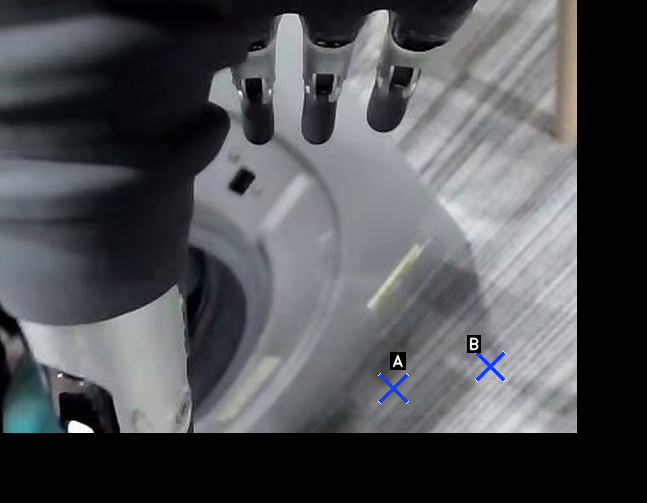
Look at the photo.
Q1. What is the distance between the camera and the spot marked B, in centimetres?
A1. Approximately 51.8cm

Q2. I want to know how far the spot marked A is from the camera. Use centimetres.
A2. Approximately 56.7cm

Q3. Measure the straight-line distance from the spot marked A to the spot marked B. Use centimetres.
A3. Approximately 12.8cm

